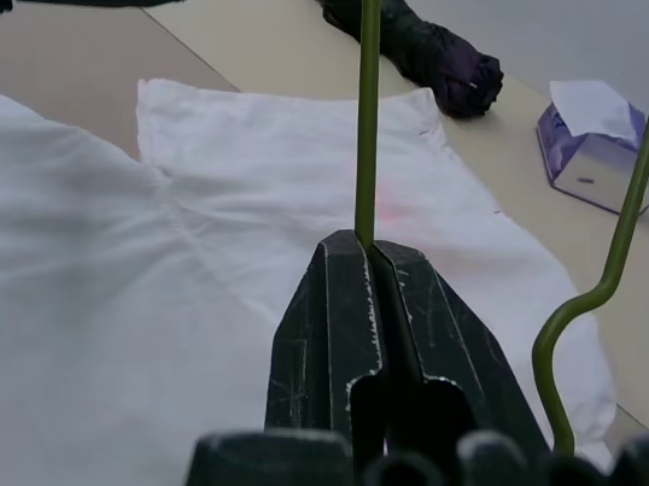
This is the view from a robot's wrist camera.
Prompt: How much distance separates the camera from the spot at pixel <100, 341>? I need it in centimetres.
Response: 21.0 centimetres

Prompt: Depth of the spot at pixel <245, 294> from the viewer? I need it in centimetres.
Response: 25.0 centimetres

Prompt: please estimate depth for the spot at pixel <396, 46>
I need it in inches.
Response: 20.3 inches

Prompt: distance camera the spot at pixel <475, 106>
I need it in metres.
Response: 0.483 metres

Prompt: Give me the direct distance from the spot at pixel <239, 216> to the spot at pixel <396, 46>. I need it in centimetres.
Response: 33.0 centimetres

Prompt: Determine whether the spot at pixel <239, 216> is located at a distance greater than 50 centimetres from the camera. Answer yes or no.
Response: No

